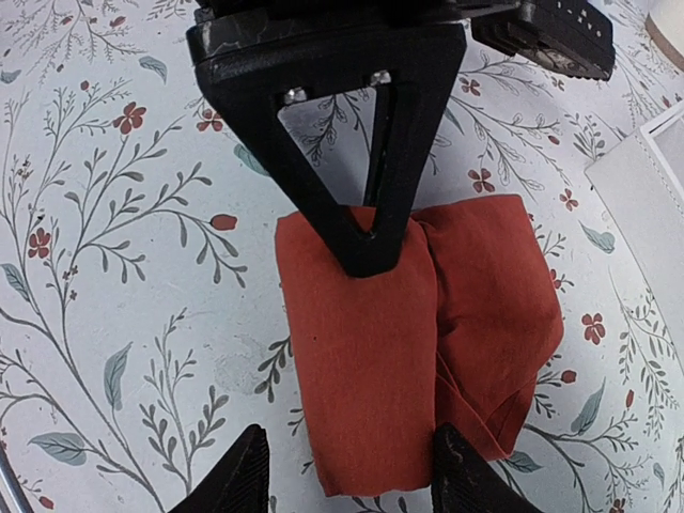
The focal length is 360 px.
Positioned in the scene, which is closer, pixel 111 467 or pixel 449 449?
pixel 449 449

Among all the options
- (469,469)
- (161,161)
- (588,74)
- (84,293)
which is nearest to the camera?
(469,469)

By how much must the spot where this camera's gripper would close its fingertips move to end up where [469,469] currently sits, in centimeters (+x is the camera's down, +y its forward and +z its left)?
(-0.6, -2.8, -2.6)

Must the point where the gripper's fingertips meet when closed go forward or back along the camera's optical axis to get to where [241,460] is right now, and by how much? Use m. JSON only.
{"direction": "back", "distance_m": 0.022}

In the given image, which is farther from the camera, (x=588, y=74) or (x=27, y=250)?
(x=27, y=250)

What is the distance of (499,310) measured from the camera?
0.431 feet

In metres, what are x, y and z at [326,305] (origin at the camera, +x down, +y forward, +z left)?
(0.016, 0.112, 0.005)

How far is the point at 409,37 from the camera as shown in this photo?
0.073 m

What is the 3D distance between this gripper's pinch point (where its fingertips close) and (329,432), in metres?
0.009

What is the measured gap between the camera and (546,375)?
0.139 meters

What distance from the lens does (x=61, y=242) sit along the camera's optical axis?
0.437ft

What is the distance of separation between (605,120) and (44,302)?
341 mm

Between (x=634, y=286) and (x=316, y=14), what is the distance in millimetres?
203

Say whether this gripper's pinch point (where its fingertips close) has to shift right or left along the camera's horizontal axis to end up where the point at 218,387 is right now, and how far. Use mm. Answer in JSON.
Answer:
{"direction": "left", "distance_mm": 48}

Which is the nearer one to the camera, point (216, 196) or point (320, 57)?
point (320, 57)

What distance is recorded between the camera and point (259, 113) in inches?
3.05

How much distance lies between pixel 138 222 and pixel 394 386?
12.2cm

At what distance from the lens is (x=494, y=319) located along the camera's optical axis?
0.431 ft

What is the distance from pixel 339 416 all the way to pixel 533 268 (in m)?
0.094

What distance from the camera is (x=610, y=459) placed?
0.422ft

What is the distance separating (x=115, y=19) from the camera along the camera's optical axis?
17.8 centimetres

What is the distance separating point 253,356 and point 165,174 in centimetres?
8.9

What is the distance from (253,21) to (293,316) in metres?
0.086

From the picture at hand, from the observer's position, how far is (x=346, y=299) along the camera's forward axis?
11.2 centimetres

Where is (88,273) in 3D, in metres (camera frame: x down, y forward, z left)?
(0.008, 0.131, 0.111)

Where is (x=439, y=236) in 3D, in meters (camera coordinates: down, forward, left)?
(-0.006, 0.134, -0.036)

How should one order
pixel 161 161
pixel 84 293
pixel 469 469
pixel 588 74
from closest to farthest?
pixel 469 469, pixel 588 74, pixel 84 293, pixel 161 161
